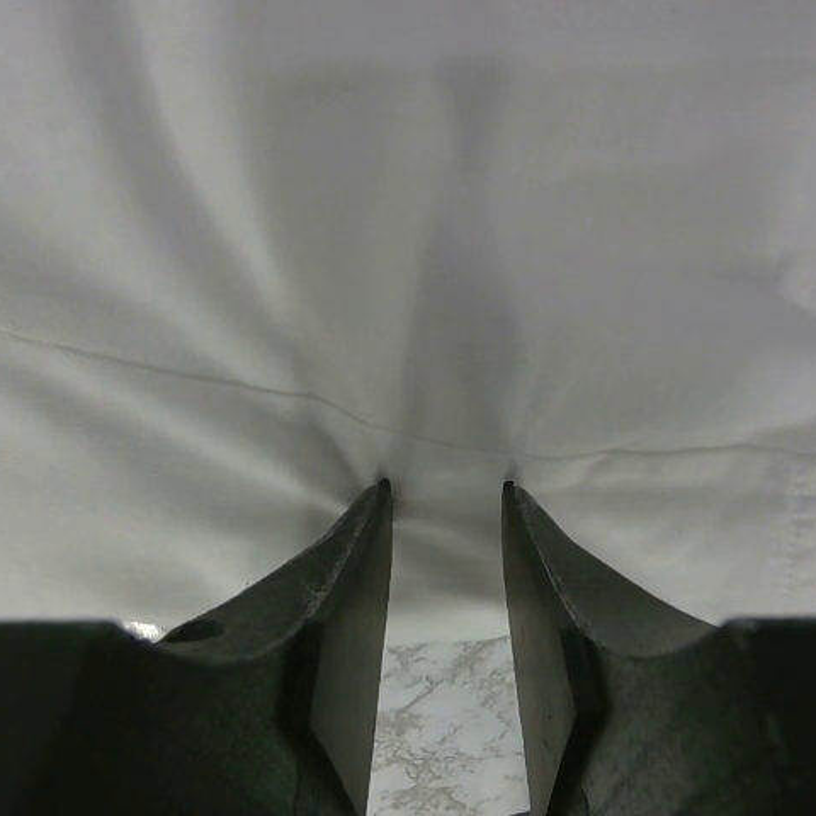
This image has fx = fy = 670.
aim check on the white cloth at (255, 259), tolerance 3.4cm
(Y/N)

N.

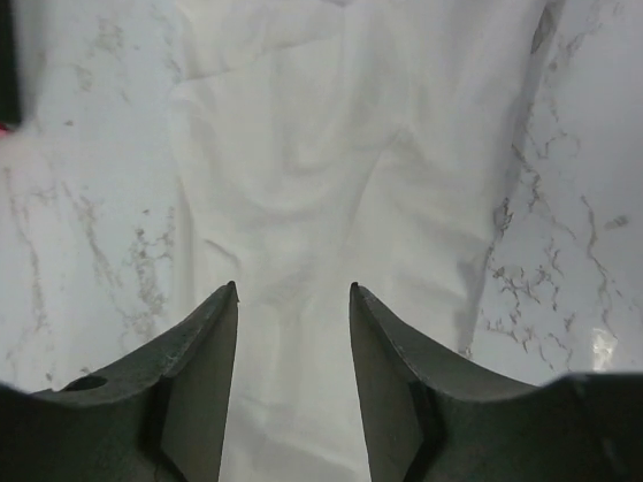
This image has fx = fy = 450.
aim check on the white cloth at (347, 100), tolerance 2cm
(Y/N)

N.

